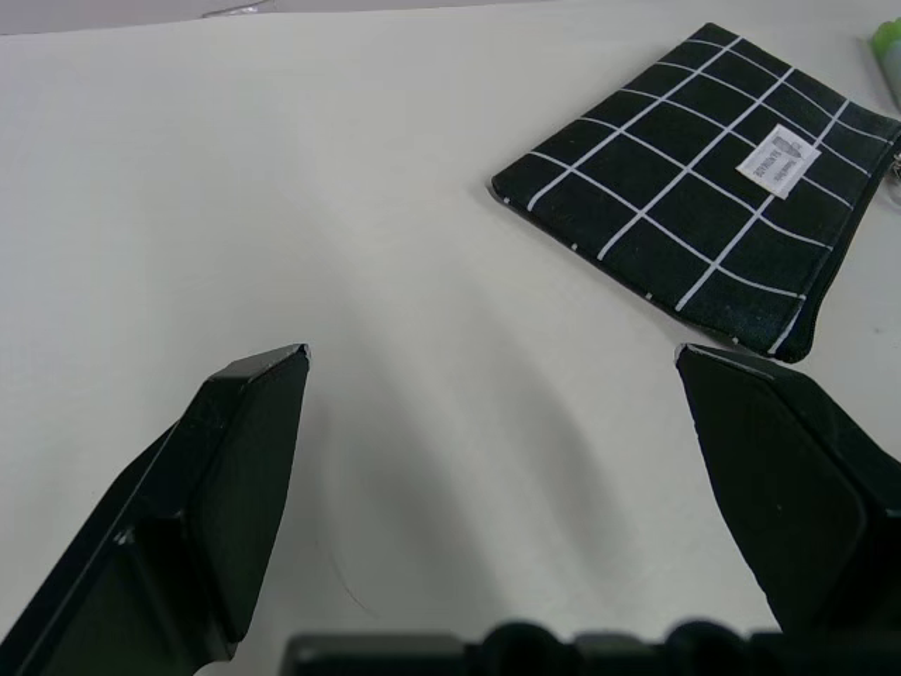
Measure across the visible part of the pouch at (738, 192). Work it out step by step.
Real span ≈ 12.8 cm
Edges: (588, 112), (847, 251)
Apparent span = sqrt((847 - 588)^2 + (251 - 112)^2) = 294 px
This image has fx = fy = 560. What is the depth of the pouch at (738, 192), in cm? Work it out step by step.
Depth = focal length * real span / apparent span = 560 * 12.8 / 294 = 24.4 cm
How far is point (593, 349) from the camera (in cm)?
18.9
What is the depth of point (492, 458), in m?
0.161
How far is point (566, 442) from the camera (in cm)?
16.8
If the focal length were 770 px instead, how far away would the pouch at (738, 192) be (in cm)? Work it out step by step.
Depth = focal length * real span / apparent span = 770 * 12.8 / 294 = 33.5 cm
